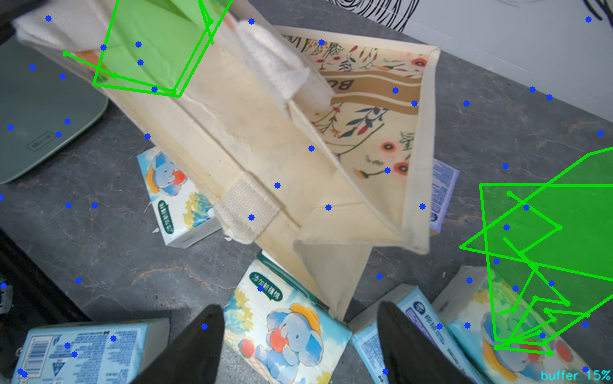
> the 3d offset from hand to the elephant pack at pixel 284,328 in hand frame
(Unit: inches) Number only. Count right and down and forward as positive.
(-0.7, +5.9, +3.5)
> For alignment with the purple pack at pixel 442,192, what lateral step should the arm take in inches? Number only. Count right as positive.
+7.3
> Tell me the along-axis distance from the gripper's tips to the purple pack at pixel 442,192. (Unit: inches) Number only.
7.5
